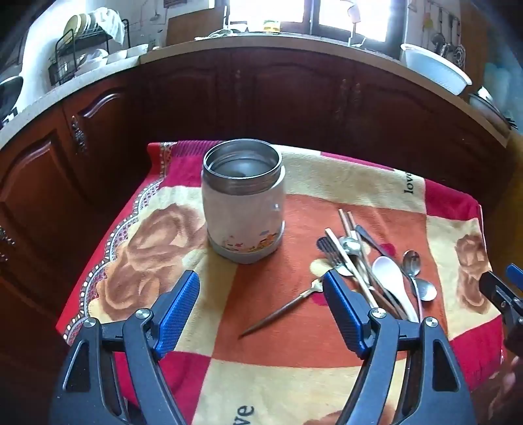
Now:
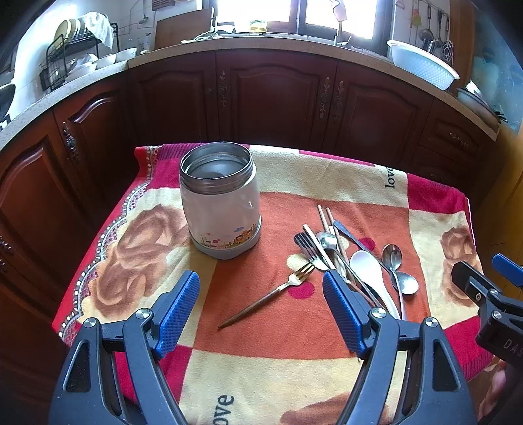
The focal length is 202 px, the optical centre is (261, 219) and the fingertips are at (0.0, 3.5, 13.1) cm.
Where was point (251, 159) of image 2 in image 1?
[280, 159]
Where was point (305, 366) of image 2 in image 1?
[328, 375]
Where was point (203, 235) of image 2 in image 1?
[225, 237]
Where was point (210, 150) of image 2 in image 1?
[235, 147]
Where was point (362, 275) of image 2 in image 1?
[384, 282]
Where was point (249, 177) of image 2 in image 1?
[278, 178]
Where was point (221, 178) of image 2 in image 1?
[249, 178]
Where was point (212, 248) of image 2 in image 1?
[234, 252]
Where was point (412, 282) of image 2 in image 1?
[430, 289]
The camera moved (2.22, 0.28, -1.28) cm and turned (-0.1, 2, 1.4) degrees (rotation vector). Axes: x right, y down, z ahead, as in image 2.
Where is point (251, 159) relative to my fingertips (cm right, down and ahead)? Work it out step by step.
Match in image 1: (280, 159)
Lens distortion: too large to triangulate
Estimated depth ~ 21.3 cm
Right of the camera ~ -1.1 cm
Down from the camera ~ -6.6 cm
From the fingertips = (right, down, depth) - fingertips = (-1.1, -6.6, 21.3) - (0.0, 3.5, 13.1) = (-1.1, -10.1, 8.2) cm
Between the fingers? no
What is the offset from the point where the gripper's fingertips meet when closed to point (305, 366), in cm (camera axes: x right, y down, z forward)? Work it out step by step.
Match in image 1: (328, 375)
Lens distortion: too large to triangulate
Estimated depth ~ 18.1 cm
Right of the camera ~ 5.0 cm
Down from the camera ~ 16.8 cm
From the fingertips = (right, down, depth) - fingertips = (5.0, 16.8, 18.1) - (0.0, 3.5, 13.1) = (5.0, 13.3, 5.0) cm
Between the fingers? no
